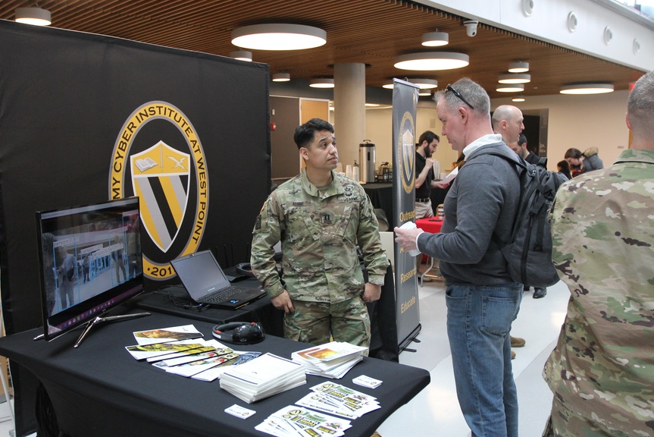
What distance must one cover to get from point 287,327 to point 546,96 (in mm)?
16018

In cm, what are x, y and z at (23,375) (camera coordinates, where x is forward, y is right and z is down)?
(242, -144, 74)

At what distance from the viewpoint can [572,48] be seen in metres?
8.09

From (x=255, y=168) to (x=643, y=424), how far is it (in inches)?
115

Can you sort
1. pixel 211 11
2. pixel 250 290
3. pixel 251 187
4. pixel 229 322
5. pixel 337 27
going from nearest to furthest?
pixel 229 322 → pixel 250 290 → pixel 251 187 → pixel 211 11 → pixel 337 27

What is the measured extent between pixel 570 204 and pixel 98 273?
1.81 metres

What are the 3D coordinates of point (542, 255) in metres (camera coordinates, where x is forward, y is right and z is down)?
(1.83, 0.75, 0.13)

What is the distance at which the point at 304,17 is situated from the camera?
569 centimetres

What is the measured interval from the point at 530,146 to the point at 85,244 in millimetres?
16663

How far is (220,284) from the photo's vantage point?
9.21 ft

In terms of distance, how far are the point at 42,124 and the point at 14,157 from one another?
217mm

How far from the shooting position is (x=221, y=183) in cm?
348

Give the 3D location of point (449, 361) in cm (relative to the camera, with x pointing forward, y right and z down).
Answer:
(393, 92, 107)

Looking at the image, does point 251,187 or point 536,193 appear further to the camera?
point 251,187

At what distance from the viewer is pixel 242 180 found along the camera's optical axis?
3651mm

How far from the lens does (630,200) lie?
1268 mm

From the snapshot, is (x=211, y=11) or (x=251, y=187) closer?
(x=251, y=187)

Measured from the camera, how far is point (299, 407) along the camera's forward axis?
1.50m

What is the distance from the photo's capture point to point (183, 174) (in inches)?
126

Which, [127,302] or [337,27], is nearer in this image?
[127,302]

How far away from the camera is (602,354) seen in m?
1.37

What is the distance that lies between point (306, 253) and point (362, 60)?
6.94 m

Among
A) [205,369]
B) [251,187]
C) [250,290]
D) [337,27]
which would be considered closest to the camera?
[205,369]
